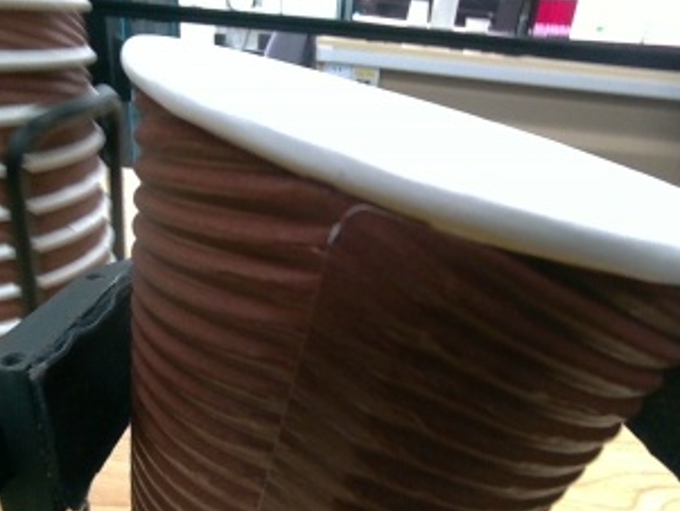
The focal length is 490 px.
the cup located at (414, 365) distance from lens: 5.3 cm.
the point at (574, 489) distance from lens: 19.4 cm.
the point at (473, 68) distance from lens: 144.2 cm.
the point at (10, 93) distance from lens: 13.8 cm.
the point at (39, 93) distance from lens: 14.4 cm.
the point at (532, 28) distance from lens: 175.0 cm.
